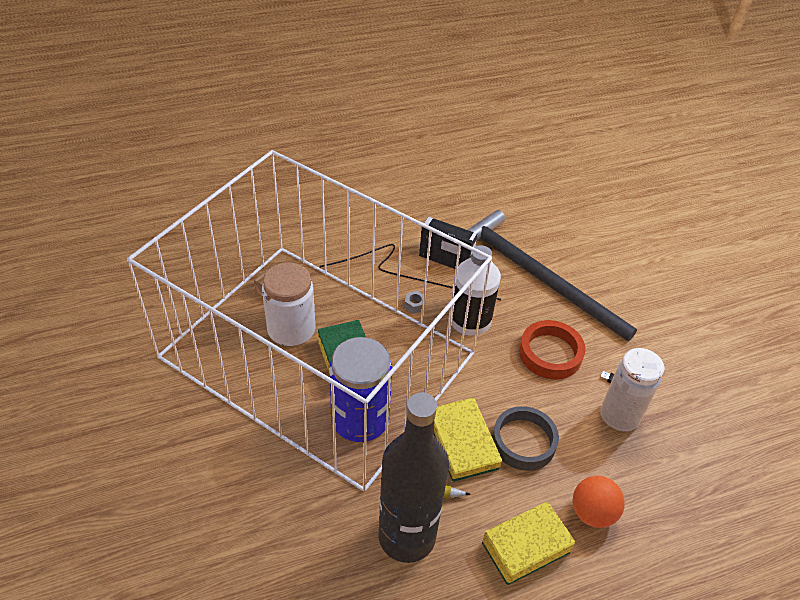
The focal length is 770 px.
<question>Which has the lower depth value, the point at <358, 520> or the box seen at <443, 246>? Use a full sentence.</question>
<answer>Between the box seen at <443, 246> and the point at <358, 520>, the nearer to the camera turns out to be the point at <358, 520>.</answer>
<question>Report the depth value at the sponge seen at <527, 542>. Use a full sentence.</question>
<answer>The sponge seen at <527, 542> is at a depth of 97.4 centimetres.</answer>
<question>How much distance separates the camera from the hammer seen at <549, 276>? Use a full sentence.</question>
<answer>The distance between the lens and the hammer seen at <549, 276> is 130.3 centimetres.</answer>
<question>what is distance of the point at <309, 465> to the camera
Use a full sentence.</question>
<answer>Relative to the camera, the point at <309, 465> sits at a depth of 107.1 centimetres.</answer>
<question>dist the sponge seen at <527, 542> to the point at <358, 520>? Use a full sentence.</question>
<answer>The direct distance between the sponge seen at <527, 542> and the point at <358, 520> works out to 22.1 centimetres.</answer>
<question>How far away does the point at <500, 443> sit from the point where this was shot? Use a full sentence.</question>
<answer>The point at <500, 443> has a depth from the camera of 108.0 centimetres.</answer>
